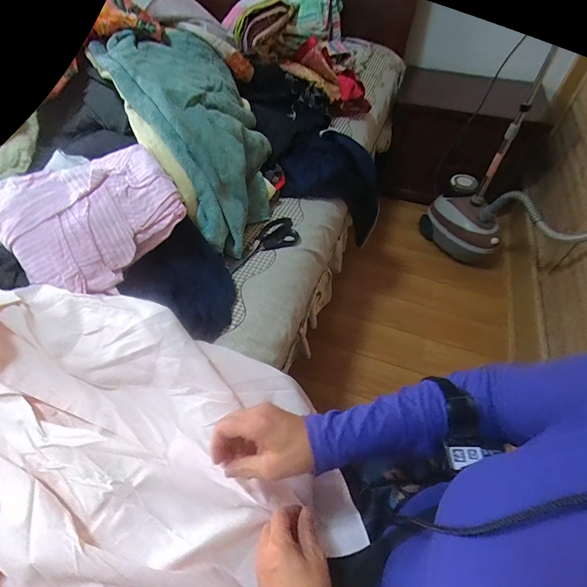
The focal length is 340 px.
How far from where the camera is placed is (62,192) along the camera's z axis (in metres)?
0.56

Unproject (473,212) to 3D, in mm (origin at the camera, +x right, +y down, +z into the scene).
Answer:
(660, -297, 1251)

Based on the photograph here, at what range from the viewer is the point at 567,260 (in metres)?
1.02

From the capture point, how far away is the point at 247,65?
0.89 metres

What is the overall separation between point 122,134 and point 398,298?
1019 mm

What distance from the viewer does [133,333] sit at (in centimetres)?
49.1

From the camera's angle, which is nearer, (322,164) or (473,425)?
(473,425)

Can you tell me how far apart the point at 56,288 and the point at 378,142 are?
1262 millimetres

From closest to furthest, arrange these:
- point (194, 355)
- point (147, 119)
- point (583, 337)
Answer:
point (194, 355)
point (147, 119)
point (583, 337)

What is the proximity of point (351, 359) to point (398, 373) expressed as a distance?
0.508 feet

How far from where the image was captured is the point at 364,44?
146.6 centimetres

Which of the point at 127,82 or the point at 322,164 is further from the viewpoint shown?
the point at 322,164

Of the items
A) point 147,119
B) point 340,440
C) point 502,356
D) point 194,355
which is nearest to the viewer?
point 340,440

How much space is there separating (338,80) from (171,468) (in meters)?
1.13

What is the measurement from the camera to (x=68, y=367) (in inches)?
19.56

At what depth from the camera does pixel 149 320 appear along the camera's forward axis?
49.7 cm

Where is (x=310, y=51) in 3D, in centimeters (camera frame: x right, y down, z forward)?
(5.6, -79.8, 112.7)

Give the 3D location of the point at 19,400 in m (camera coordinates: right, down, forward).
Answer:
(-0.372, 0.145, 0.463)

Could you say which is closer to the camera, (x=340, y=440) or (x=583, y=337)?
(x=340, y=440)

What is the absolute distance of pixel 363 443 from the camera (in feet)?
1.23

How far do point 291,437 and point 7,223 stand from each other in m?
0.55

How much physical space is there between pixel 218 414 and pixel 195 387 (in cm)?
4.9

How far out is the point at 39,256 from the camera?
54.1 centimetres
